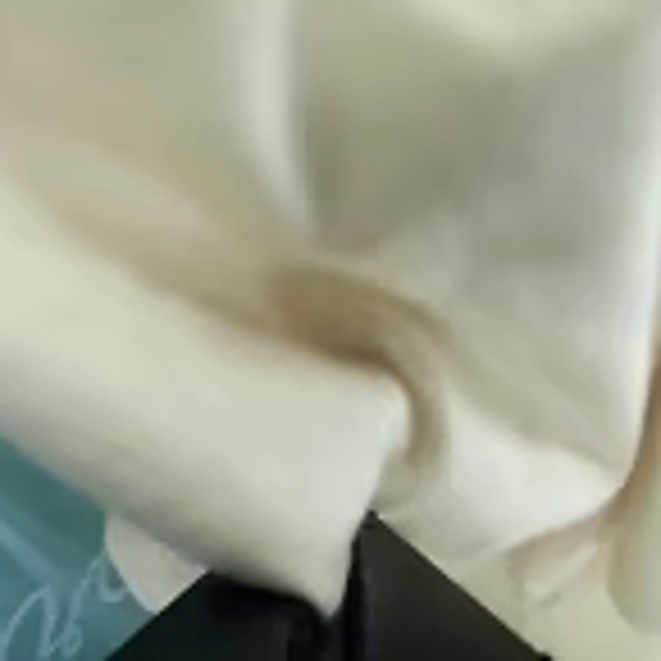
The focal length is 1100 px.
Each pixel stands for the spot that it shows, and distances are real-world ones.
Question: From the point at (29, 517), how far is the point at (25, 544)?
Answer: 0.2 in.

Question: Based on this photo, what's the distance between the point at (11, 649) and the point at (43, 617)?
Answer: 0.3 in.

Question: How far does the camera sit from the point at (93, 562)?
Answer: 8.1 in.

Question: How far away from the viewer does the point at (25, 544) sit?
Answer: 7.6 in.

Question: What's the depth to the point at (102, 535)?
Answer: 8.1 in.

